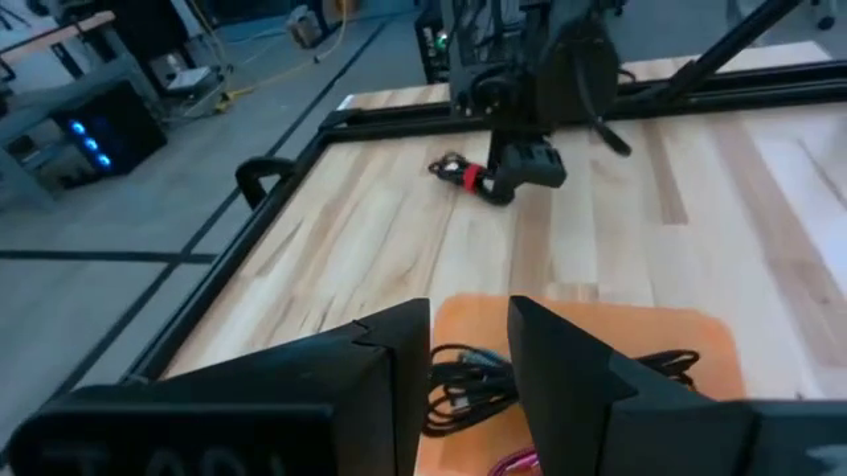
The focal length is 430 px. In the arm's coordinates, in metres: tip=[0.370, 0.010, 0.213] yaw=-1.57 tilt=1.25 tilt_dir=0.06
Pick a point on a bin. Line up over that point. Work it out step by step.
Bin: at (662, 336)
Going straight down, the gripper lands: below the image
Error right in the image ≈ 0.115 m
Error up in the image ≈ 0.108 m
Image right, in the arm's axes = (cos(yaw), sin(yaw)) = (cos(-1.57), sin(-1.57)) = (0.001, -1.000)
Image up, in the arm's axes = (-sin(yaw), cos(yaw)) = (1.000, 0.001)
Move = error right × image right + error up × image up = 0.115 × (0.001, -1.000) + 0.108 × (1.000, 0.001) = (0.108, -0.115) m
New position = tip + move = (0.370, 0.010) + (0.108, -0.115) = (0.478, -0.105) m
Length of the move = √(0.108² + (-0.115)²) = 0.158 m
Already lined up (within 0.02 m)? 0.158 ≥ 0.02, so no
